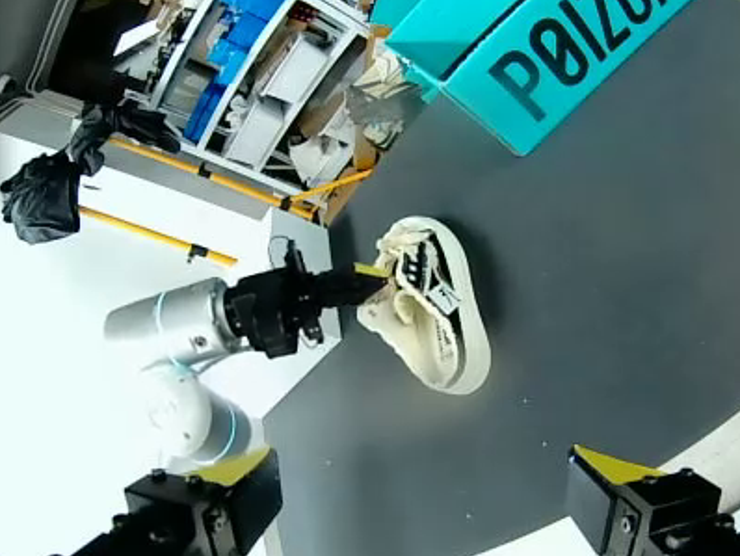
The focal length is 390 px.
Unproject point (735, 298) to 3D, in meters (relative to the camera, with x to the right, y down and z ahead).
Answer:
(0.294, 0.007, 0.215)

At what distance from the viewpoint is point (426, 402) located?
0.466m

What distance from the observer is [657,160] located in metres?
0.308

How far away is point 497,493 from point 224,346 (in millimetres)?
343

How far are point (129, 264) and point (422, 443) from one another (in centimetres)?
198.6

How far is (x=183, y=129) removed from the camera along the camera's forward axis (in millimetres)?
2342

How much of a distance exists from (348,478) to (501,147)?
535mm

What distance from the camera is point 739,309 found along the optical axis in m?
0.210

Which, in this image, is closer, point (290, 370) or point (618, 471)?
point (618, 471)

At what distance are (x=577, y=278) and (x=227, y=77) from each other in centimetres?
225.9

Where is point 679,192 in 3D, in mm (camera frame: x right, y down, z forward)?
(288, -92, 281)

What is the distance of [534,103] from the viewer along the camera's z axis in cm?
40.5

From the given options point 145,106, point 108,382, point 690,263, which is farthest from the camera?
point 145,106

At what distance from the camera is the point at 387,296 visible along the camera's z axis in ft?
1.574

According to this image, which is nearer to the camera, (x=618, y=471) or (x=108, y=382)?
(x=618, y=471)

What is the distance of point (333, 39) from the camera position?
6.736 ft

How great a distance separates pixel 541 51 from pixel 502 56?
0.050 meters

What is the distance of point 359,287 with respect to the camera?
17.83 inches

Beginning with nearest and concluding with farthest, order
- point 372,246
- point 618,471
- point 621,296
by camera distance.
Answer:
1. point 618,471
2. point 621,296
3. point 372,246

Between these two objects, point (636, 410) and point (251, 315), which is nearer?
point (636, 410)

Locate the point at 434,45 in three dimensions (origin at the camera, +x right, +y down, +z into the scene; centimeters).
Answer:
(9.5, -40.5, 58.7)

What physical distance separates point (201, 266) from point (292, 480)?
176.6 cm

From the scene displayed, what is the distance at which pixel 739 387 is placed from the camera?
0.193m
